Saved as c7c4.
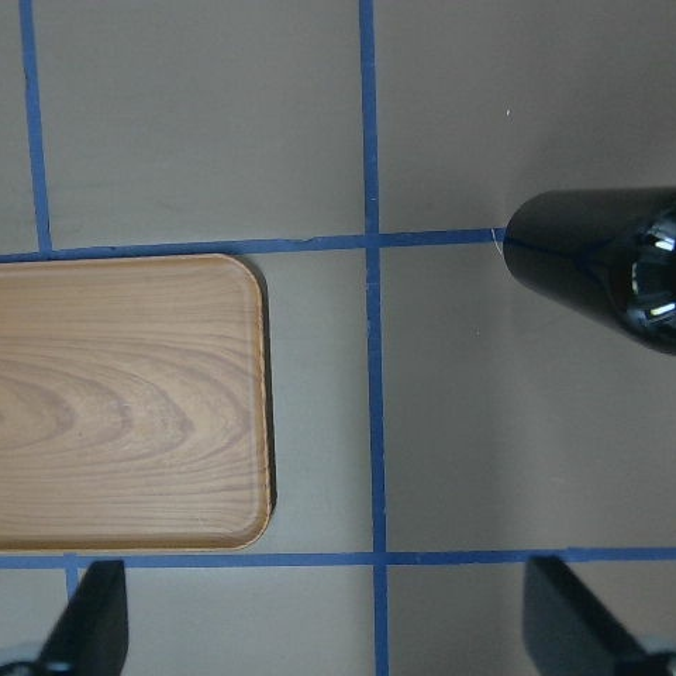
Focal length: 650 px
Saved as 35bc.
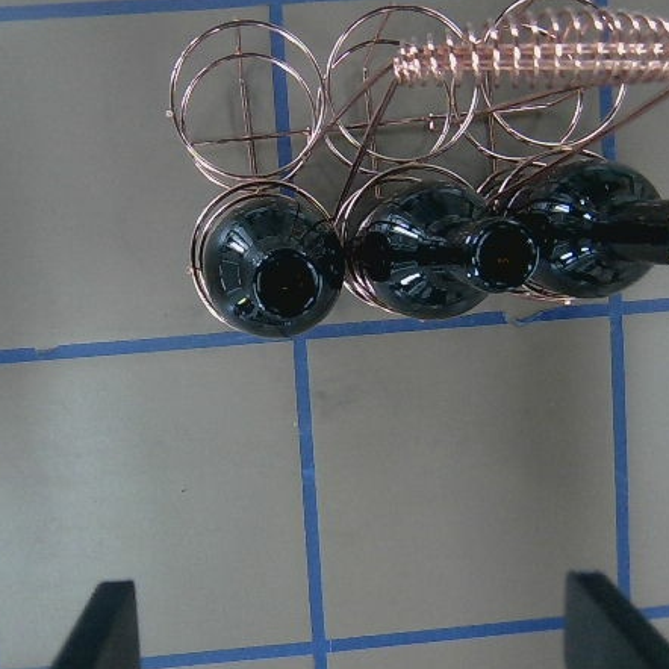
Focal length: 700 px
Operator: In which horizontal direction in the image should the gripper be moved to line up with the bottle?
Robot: Right
